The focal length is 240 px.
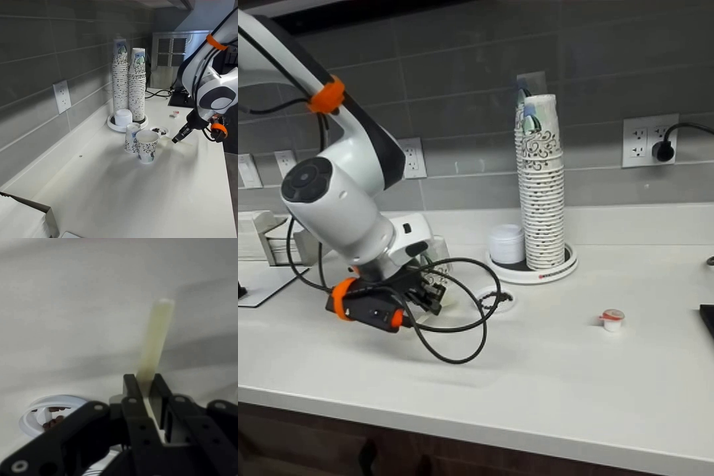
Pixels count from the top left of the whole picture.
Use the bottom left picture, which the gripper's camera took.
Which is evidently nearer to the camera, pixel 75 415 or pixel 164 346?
pixel 75 415

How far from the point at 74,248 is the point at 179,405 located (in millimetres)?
102

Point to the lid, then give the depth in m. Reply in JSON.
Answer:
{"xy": [59, 399], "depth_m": 0.256}

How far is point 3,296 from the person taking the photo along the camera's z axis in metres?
0.154

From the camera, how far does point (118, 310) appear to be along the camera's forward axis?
0.562 feet

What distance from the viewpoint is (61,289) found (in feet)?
0.505

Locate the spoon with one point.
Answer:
(156, 333)

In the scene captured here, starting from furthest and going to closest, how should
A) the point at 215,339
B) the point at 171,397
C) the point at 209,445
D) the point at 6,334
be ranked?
1. the point at 215,339
2. the point at 6,334
3. the point at 171,397
4. the point at 209,445

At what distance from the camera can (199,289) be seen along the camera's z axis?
0.164 meters

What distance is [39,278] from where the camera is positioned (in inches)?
5.77

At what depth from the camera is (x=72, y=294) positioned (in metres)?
0.157

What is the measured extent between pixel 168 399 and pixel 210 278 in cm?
8.3

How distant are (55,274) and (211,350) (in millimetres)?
142

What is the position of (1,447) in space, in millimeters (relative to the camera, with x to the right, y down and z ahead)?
(-182, 141, 361)

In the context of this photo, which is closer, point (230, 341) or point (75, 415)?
point (75, 415)

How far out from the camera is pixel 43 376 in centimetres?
22.4

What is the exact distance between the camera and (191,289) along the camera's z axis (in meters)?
0.163

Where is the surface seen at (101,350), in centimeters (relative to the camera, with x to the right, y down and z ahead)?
(-1.4, -0.6, 20.2)

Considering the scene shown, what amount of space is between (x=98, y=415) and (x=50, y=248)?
0.310 feet
